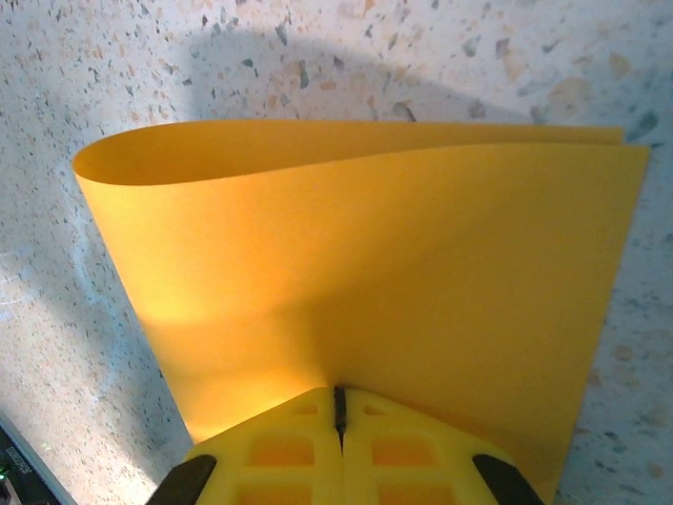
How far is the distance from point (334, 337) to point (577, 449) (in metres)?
0.044

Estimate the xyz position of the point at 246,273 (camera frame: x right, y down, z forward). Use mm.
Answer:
(-18, 3, 79)

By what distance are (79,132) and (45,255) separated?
0.083 m

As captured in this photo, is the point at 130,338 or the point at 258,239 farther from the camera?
the point at 130,338

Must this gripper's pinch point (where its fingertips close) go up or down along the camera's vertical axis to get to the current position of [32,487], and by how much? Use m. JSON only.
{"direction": "down", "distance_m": 0.172}

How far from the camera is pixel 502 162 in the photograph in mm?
55

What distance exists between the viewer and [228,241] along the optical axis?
0.077 meters

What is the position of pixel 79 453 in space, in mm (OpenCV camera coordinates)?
(-163, 124, 256)

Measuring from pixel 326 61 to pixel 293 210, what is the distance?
0.027 m

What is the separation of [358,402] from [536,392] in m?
0.033

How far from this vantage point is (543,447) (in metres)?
0.067

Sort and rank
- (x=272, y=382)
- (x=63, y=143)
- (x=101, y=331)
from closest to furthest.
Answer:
(x=272, y=382) → (x=63, y=143) → (x=101, y=331)

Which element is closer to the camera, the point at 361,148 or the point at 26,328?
the point at 361,148

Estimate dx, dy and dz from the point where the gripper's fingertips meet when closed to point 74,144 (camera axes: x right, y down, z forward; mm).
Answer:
(-90, -72, 44)

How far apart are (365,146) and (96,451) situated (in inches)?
9.91

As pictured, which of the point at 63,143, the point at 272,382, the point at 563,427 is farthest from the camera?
the point at 63,143

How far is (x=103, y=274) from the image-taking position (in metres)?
0.153

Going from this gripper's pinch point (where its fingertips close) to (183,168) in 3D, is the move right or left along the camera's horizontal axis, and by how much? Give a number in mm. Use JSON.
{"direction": "left", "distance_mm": 33}

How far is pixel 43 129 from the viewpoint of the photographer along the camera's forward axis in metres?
0.148

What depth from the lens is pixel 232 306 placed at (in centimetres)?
8.5

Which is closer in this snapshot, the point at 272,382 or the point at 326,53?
the point at 326,53

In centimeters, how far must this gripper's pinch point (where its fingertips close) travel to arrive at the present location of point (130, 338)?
10.1

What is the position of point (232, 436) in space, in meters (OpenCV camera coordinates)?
(-0.018, 0.030, 0.069)

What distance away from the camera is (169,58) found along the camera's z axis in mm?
95

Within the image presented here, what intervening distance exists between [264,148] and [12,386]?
0.366 metres

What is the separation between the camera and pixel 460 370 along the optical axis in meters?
0.071

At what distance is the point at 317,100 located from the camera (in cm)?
7.4
